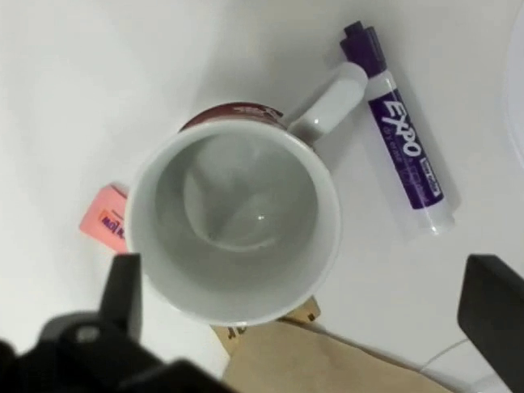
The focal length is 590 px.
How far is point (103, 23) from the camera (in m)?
0.329
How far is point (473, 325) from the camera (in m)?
0.153
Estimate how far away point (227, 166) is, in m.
0.339
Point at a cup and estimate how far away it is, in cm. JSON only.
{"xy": [232, 204], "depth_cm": 34.4}
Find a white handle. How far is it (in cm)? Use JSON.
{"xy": [335, 103], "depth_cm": 24.2}
